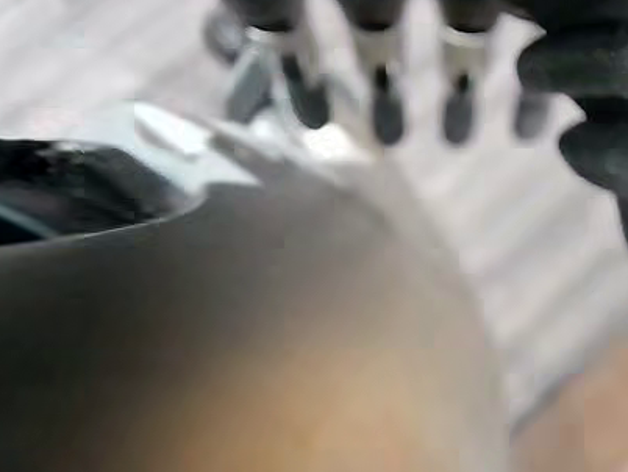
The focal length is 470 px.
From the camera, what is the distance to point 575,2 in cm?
5.3

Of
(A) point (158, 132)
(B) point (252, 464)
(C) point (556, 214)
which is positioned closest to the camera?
(B) point (252, 464)

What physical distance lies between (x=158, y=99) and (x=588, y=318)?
0.633m

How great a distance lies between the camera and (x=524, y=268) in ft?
2.011

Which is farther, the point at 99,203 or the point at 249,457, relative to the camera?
the point at 99,203

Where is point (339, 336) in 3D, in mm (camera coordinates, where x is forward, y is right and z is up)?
(110, 6, -23)

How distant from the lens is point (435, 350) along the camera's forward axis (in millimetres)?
134

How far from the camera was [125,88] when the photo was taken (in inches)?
24.11

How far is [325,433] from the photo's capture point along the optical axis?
95 millimetres

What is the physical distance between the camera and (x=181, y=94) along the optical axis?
1.995 ft

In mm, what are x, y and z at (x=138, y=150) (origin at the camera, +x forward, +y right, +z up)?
(172, -57, 29)

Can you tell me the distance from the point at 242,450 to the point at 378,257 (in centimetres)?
6.9

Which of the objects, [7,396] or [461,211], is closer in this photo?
[7,396]

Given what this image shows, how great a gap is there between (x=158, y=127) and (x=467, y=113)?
114 millimetres

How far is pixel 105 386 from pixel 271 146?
99mm

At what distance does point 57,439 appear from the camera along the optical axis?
0.329 ft

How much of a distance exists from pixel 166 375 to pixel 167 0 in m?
0.597

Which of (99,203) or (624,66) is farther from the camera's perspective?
(99,203)

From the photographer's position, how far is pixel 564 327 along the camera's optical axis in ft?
2.025

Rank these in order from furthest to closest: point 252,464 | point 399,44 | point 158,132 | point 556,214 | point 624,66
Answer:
point 556,214 → point 158,132 → point 399,44 → point 252,464 → point 624,66

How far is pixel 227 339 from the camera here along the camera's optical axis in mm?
95

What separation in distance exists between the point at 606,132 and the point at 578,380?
69.2cm

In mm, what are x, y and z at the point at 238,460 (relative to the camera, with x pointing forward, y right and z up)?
(83, -12, -38)
